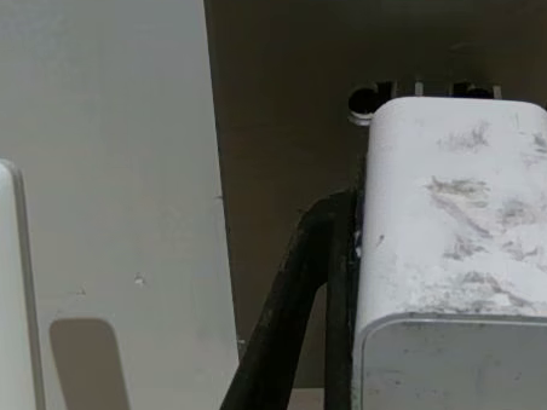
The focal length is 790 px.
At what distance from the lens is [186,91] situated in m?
0.143

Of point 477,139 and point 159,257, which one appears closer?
point 477,139

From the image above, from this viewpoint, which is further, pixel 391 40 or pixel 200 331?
pixel 200 331

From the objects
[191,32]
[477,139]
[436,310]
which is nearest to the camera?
[436,310]

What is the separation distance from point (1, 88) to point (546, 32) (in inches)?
3.67

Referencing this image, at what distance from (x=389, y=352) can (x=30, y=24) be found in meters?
0.086

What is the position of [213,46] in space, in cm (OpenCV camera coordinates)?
(-0.9, -2.5, 12.9)

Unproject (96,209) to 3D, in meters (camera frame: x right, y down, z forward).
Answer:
(-0.033, 0.001, 0.156)

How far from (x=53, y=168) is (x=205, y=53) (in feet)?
0.120

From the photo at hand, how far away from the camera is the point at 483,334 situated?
0.290 ft

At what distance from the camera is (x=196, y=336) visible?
168mm

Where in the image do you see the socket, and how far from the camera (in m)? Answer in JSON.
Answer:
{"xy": [289, 51], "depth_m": 0.128}

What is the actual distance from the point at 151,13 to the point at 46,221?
0.047 metres

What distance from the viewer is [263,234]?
145mm

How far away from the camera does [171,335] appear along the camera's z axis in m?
0.168

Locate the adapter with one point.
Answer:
[474, 292]

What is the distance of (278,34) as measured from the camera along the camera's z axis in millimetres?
127

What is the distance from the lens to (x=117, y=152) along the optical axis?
0.491 feet

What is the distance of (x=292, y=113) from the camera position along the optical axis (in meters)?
0.133
